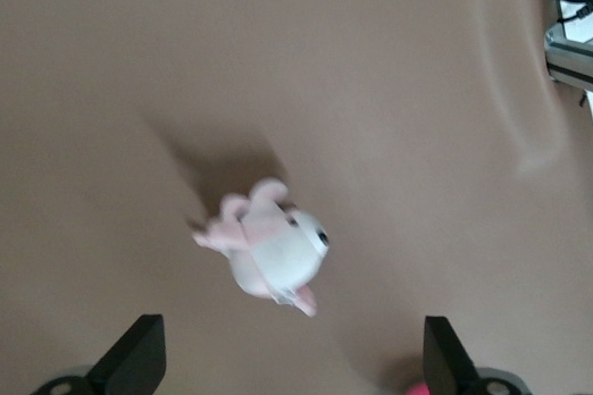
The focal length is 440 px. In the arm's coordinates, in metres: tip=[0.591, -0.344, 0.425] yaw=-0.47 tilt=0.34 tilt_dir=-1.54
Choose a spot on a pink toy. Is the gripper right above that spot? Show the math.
Pink toy: at (275, 246)
Where the gripper would land: (256, 102)
Gap right in the picture ≈ 0.007 m
Gap up in the picture ≈ -0.123 m
Picture right, in the arm's axes = (cos(yaw), sin(yaw)) = (cos(-0.47), sin(-0.47)) = (0.892, -0.453)
Picture up, in the arm's axes = (-sin(yaw), cos(yaw)) = (0.453, 0.892)
Move = gap right * picture right + gap up * picture up = 0.007 * (0.892, -0.453) + (-0.123) * (0.453, 0.892) = (-0.049, -0.113) m
Target = tip + move = (0.591, -0.344) + (-0.049, -0.113) = (0.542, -0.457) m
Length of the move = sqrt((-0.049)^2 + (-0.113)^2) = 0.123 m
Lined up (within 0.02 m)? 0.123 >= 0.02, so no
